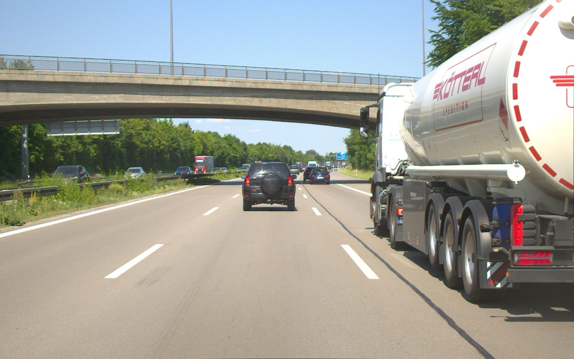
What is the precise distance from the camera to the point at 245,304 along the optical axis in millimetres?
11252

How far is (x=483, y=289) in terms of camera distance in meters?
11.2

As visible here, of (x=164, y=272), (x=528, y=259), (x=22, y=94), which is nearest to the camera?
(x=528, y=259)

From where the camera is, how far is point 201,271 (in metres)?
14.8

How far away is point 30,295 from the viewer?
12.0 m

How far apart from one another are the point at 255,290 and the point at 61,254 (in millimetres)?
5948

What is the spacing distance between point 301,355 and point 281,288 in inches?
178

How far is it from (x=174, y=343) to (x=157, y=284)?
439cm

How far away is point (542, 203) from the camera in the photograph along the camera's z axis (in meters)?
9.72

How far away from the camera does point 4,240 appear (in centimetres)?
2049

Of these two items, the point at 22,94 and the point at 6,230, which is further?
the point at 22,94

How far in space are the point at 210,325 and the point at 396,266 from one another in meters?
6.40

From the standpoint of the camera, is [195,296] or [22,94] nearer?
[195,296]

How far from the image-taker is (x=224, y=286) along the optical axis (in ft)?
42.5

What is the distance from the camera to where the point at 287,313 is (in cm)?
1067

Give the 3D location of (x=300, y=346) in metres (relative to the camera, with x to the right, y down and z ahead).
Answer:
(0.13, 1.44, 8.70)

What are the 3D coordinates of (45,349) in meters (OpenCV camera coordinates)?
(-2.00, 1.43, 8.52)

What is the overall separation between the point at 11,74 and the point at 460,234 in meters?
59.0

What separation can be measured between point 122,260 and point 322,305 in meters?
6.05

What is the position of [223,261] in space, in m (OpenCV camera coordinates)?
(-0.98, 1.35, 16.38)

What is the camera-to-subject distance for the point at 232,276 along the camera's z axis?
14268 millimetres

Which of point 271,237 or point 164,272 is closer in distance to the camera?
point 164,272

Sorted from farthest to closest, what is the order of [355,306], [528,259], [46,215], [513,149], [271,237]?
[46,215] > [271,237] > [355,306] > [513,149] > [528,259]
